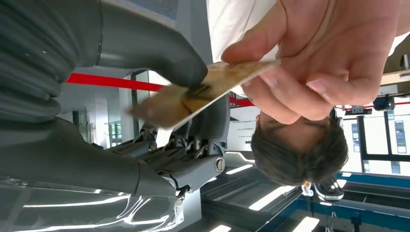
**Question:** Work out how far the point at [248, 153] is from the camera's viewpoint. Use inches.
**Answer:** It's roughly 343 in from the lens.

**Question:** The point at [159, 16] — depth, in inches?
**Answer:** About 76 in.

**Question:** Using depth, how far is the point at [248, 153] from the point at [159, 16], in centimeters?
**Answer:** 753 cm or so.

